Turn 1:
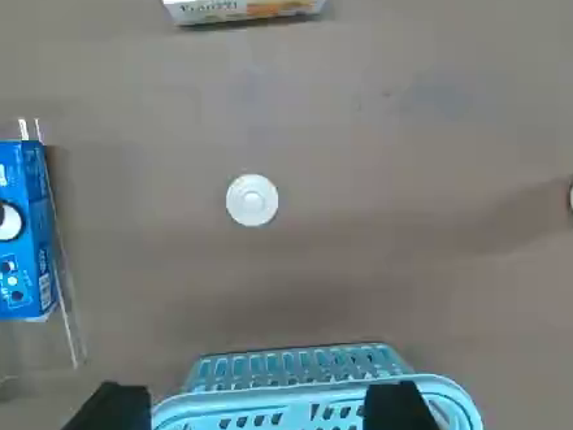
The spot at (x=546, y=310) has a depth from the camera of 24.8 inches.
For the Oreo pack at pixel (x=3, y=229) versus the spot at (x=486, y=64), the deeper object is the spot at (x=486, y=64).
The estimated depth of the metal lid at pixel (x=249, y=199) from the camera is 22.7 inches.
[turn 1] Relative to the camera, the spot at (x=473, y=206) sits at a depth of 23.8 inches.
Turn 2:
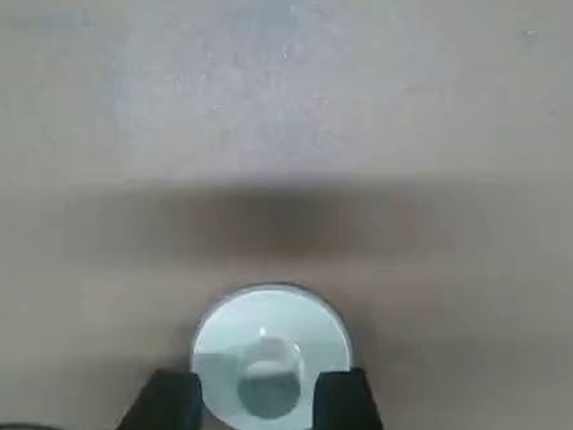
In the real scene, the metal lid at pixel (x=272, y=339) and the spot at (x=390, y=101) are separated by 3.9 inches, point to point.
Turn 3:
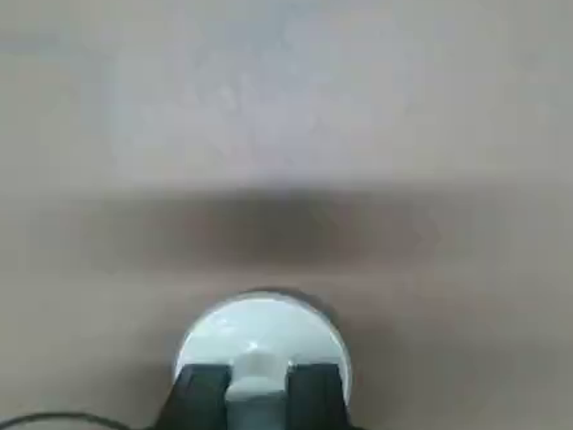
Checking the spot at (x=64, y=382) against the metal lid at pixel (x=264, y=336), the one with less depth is the metal lid at pixel (x=264, y=336).
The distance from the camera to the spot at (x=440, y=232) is 7.2 inches.
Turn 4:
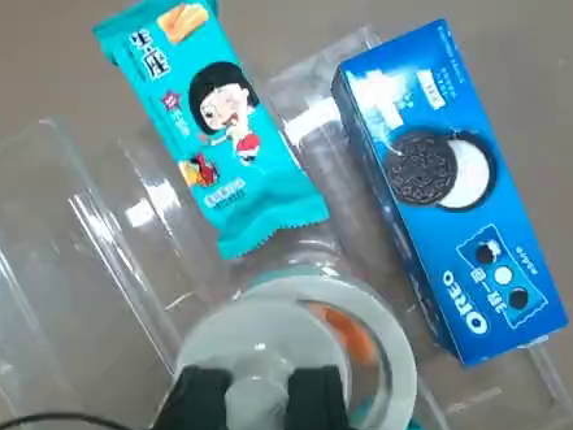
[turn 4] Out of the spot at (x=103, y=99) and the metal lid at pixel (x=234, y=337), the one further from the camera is the spot at (x=103, y=99).
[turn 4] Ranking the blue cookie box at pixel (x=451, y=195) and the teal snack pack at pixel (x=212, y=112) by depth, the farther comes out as the blue cookie box.
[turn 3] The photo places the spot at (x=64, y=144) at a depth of 7.1 inches.
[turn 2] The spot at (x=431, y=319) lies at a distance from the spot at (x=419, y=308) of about 0.3 inches.
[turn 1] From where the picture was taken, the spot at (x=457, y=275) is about 24.3 inches away.
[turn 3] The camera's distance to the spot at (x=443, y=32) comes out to 6.9 inches.
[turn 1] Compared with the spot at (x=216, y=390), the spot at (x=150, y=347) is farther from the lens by 4.4 inches.
